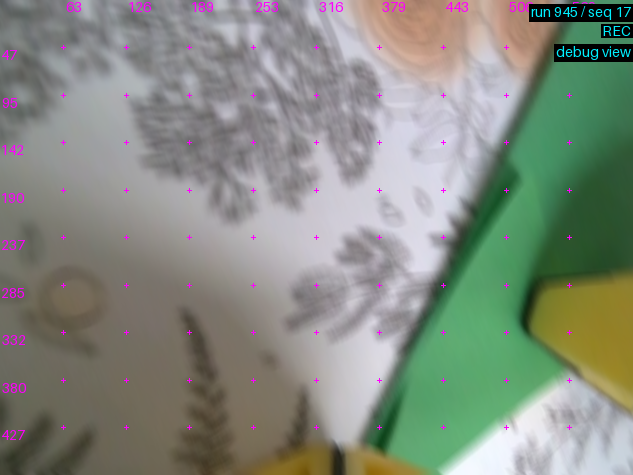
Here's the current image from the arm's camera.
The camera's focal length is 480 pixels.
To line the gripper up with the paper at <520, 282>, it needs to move 5 centimetres right.
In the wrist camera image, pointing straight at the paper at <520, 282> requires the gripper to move up.
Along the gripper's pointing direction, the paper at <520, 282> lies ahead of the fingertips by 5 centimetres.
